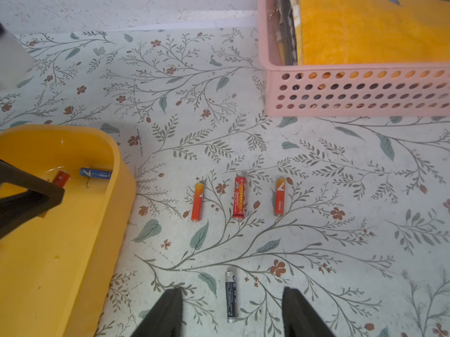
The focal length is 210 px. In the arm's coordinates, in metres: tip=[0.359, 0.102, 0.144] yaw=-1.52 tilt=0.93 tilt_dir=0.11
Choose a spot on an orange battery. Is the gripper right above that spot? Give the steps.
Orange battery: at (197, 203)
Spot straight below the gripper: (241, 298)
Offset right in the picture ≈ -0.051 m
Offset up in the picture ≈ 0.092 m
Picture right, in the arm's axes = (cos(yaw), sin(yaw)) = (cos(-1.52), sin(-1.52)) = (0.051, -0.999)
Picture up, in the arm's axes = (-sin(yaw), cos(yaw)) = (0.999, 0.051)
Move = offset right · picture right + offset up · picture up = -0.051 · (0.051, -0.999) + 0.092 · (0.999, 0.051) = (0.089, 0.056) m
Target = tip + move = (0.359, 0.102) + (0.089, 0.056) = (0.448, 0.158) m
Distance to move = √(0.089² + 0.056²) = 0.105 m
Lined up (within 0.02 m)? 0.105 ≥ 0.02, so no
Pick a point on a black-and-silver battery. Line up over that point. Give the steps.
Black-and-silver battery: at (230, 276)
Spot straight below the gripper: (241, 298)
Offset right in the picture ≈ -0.011 m
Offset up in the picture ≈ 0.019 m
Picture right, in the arm's axes = (cos(yaw), sin(yaw)) = (cos(-1.52), sin(-1.52)) = (0.051, -0.999)
Picture up, in the arm's axes = (-sin(yaw), cos(yaw)) = (0.999, 0.051)
Move = offset right · picture right + offset up · picture up = -0.011 · (0.051, -0.999) + 0.019 · (0.999, 0.051) = (0.018, 0.012) m
Target = tip + move = (0.359, 0.102) + (0.018, 0.012) = (0.377, 0.114) m
Distance to move = √(0.018² + 0.012²) = 0.022 m
Lined up to begin with (within 0.02 m)? 0.022 ≥ 0.02, so no
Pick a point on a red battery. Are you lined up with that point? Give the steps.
Red battery: at (241, 181)
Spot straight below the gripper: (241, 298)
Offset right in the picture ≈ 0.001 m
Offset up in the picture ≈ 0.116 m
Picture right, in the arm's axes = (cos(yaw), sin(yaw)) = (cos(-1.52), sin(-1.52)) = (0.051, -0.999)
Picture up, in the arm's axes = (-sin(yaw), cos(yaw)) = (0.999, 0.051)
Move = offset right · picture right + offset up · picture up = 0.001 · (0.051, -0.999) + 0.116 · (0.999, 0.051) = (0.116, 0.005) m
Target = tip + move = (0.359, 0.102) + (0.116, 0.005) = (0.475, 0.107) m
Distance to move = √(0.116² + 0.005²) = 0.116 m
Lined up (within 0.02 m)? 0.116 ≥ 0.02, so no
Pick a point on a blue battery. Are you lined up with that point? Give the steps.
Blue battery: at (86, 172)
Spot straight below the gripper: (241, 298)
Offset right in the picture ≈ -0.195 m
Offset up in the picture ≈ 0.130 m
Picture right, in the arm's axes = (cos(yaw), sin(yaw)) = (cos(-1.52), sin(-1.52)) = (0.051, -0.999)
Picture up, in the arm's axes = (-sin(yaw), cos(yaw)) = (0.999, 0.051)
Move = offset right · picture right + offset up · picture up = -0.195 · (0.051, -0.999) + 0.130 · (0.999, 0.051) = (0.120, 0.201) m
Target = tip + move = (0.359, 0.102) + (0.120, 0.201) = (0.479, 0.303) m
Distance to move = √(0.120² + 0.201²) = 0.234 m
Lined up (within 0.02 m)? 0.234 ≥ 0.02, so no
